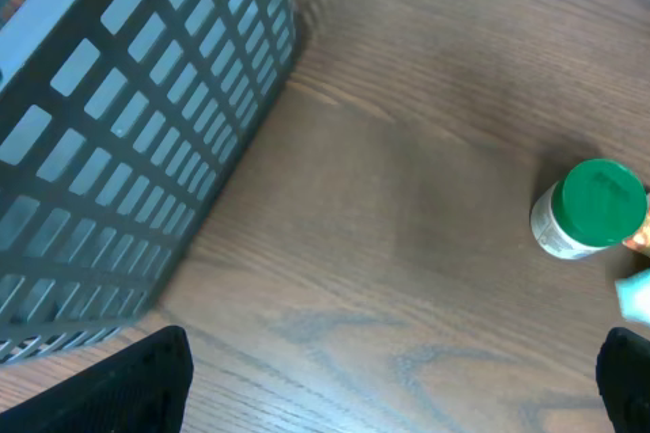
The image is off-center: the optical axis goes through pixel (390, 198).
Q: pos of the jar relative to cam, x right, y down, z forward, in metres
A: [0.148, 0.011, 0.331]
